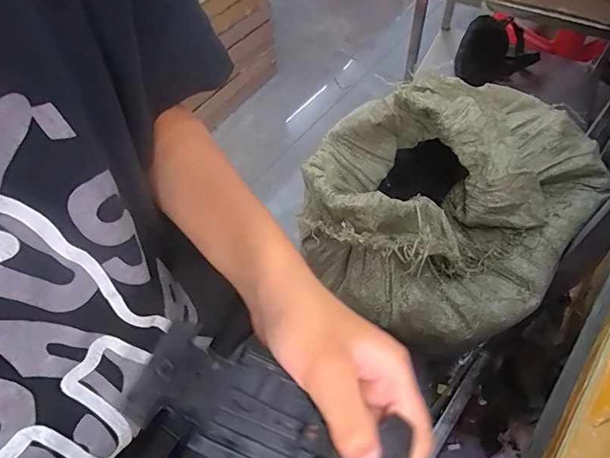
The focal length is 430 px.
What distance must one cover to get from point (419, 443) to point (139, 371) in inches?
8.09

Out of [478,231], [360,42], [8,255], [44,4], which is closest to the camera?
[44,4]

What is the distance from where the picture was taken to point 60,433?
283mm

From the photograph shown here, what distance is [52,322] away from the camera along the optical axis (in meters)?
0.261

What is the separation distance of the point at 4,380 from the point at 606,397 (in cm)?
31.4

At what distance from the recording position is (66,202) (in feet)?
0.750

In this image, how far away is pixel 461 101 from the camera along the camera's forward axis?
0.513 m

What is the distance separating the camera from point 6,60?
7.48 inches

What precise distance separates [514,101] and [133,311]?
1.850 ft

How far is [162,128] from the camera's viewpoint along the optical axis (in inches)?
12.49

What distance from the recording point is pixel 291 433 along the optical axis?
19.2 cm

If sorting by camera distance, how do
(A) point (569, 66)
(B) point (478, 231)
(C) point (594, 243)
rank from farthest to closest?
(A) point (569, 66)
(B) point (478, 231)
(C) point (594, 243)

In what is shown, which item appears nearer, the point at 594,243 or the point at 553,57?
the point at 594,243

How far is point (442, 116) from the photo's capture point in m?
0.474

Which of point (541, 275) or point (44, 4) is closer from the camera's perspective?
point (44, 4)

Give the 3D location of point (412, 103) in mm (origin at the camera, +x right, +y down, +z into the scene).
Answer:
(123, -143, 479)

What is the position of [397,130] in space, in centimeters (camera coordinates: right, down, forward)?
(11.6, -12.2, 52.3)

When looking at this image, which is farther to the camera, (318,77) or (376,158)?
(318,77)

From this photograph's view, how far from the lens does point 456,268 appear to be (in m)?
0.504

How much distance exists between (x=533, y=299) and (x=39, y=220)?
50.6 cm

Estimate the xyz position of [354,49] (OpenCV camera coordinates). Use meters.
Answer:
(0.189, -0.664, 1.578)

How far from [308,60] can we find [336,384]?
165.5cm

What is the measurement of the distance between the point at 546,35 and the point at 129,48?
1.474 meters
